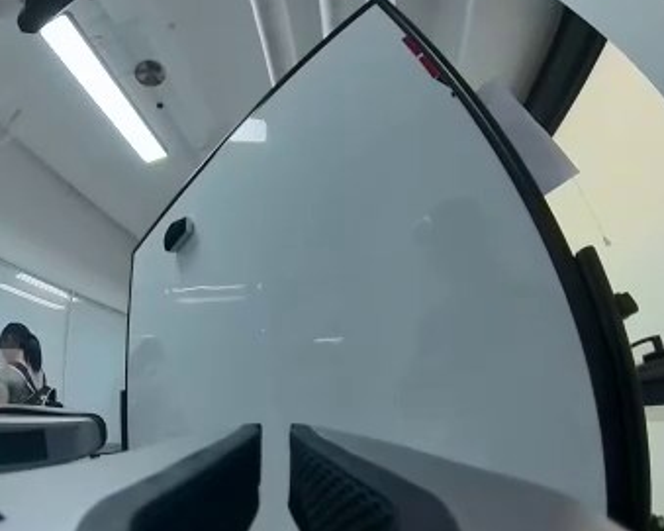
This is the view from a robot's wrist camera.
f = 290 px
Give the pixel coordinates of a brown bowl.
No brown bowl in this image.
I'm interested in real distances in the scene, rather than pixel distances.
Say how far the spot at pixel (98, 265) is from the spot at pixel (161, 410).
3.50 m.
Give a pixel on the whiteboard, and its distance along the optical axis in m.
(386, 269), 0.37 m
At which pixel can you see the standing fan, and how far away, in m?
Not found.
